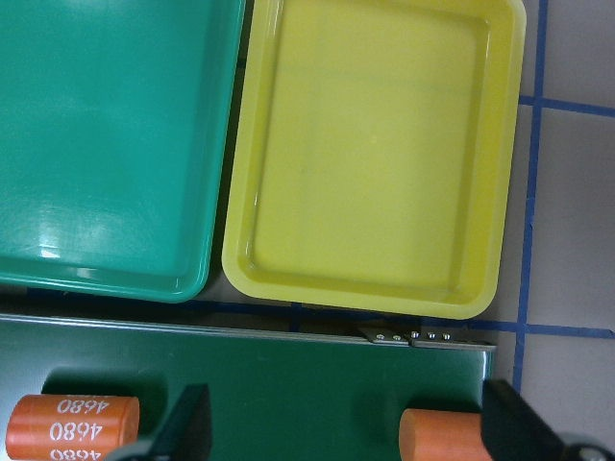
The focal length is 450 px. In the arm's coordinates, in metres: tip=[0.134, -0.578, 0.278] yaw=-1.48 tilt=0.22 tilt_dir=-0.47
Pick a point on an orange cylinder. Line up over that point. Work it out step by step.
Orange cylinder: at (54, 427)
Spot straight below the gripper: (289, 311)
Offset right in the image ≈ -0.181 m
Offset up in the image ≈ -0.072 m
Image right, in the arm's axes = (cos(yaw), sin(yaw)) = (cos(-1.48), sin(-1.48)) = (0.091, -0.996)
Image up, in the arm's axes = (-sin(yaw), cos(yaw)) = (0.996, 0.091)
Move = offset right × image right + offset up × image up = -0.181 × (0.091, -0.996) + (-0.072) × (0.996, 0.091) = (-0.088, 0.174) m
Target = tip + move = (0.134, -0.578) + (-0.088, 0.174) = (0.046, -0.404) m
Length of the move = √((-0.088)² + 0.174²) = 0.195 m
Lined up before moving (within 0.02 m)? 0.195 ≥ 0.02, so no
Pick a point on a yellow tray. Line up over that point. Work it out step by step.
Yellow tray: at (372, 167)
Spot straight below the gripper: (289, 311)
Offset right in the image ≈ 0.084 m
Offset up in the image ≈ 0.142 m
Image right, in the arm's axes = (cos(yaw), sin(yaw)) = (cos(-1.48), sin(-1.48)) = (0.091, -0.996)
Image up, in the arm's axes = (-sin(yaw), cos(yaw)) = (0.996, 0.091)
Move = offset right × image right + offset up × image up = 0.084 × (0.091, -0.996) + 0.142 × (0.996, 0.091) = (0.149, -0.071) m
Target = tip + move = (0.134, -0.578) + (0.149, -0.071) = (0.283, -0.649) m
Length of the move = √(0.149² + (-0.071)²) = 0.165 m
Lined up before moving (within 0.02 m)? 0.165 ≥ 0.02, so no
